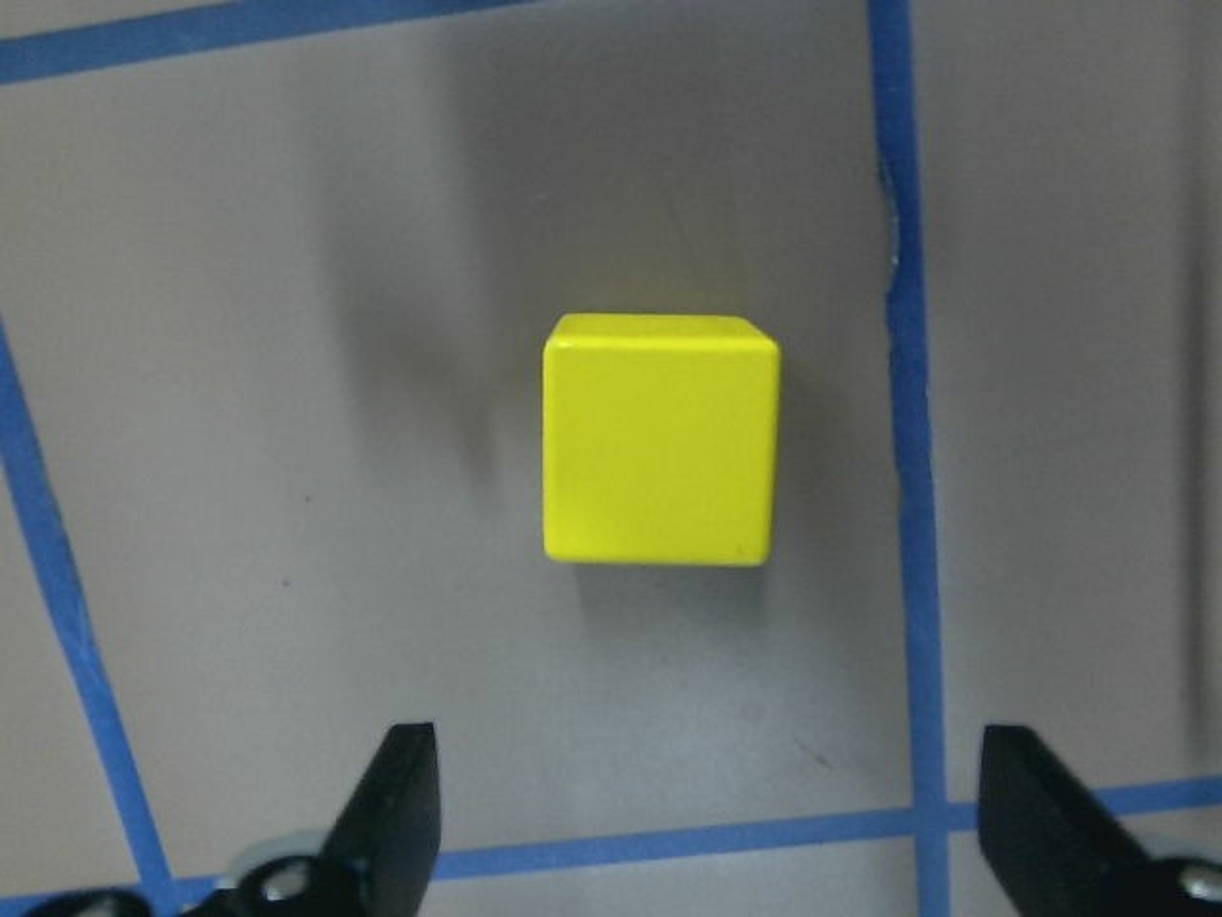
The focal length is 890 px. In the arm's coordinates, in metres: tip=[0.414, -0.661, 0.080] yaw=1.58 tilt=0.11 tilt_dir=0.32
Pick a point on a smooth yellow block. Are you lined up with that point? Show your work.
Smooth yellow block: at (659, 402)
Where the gripper would land: (676, 576)
Gap right in the picture ≈ -0.004 m
Gap up in the picture ≈ 0.039 m
Picture right, in the arm's axes = (cos(yaw), sin(yaw)) = (cos(1.58), sin(1.58)) = (-0.009, 1.000)
Picture up, in the arm's axes = (-sin(yaw), cos(yaw)) = (-1.000, -0.009)
Move = gap right * picture right + gap up * picture up = -0.004 * (-0.009, 1.000) + 0.039 * (-1.000, -0.009) = (-0.039, -0.004) m
New position = tip + move = (0.414, -0.661) + (-0.039, -0.004) = (0.375, -0.665) m
Distance to move = sqrt((-0.039)^2 + (-0.004)^2) = 0.039 m
Lined up (within 0.02 m)? 0.039 >= 0.02, so no
